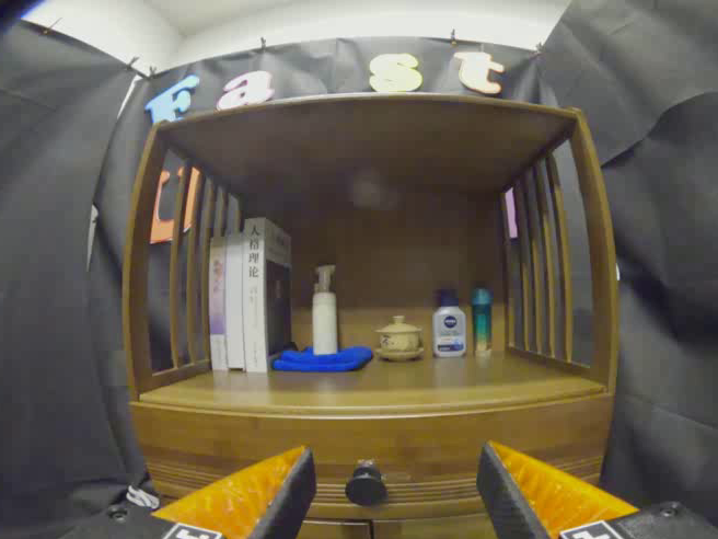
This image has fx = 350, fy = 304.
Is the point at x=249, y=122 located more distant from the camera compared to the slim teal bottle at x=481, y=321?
no

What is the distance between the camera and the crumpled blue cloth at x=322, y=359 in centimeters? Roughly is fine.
52 cm

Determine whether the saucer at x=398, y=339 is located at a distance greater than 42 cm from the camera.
yes

